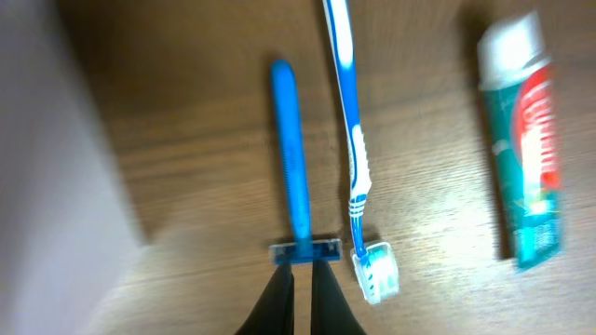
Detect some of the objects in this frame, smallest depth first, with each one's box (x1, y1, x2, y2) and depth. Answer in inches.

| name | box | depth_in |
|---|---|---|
| green toothpaste tube | [478, 12, 562, 271] | 5.3 |
| blue razor | [270, 60, 342, 265] | 6.0 |
| blue and white toothbrush | [323, 0, 399, 304] | 7.0 |

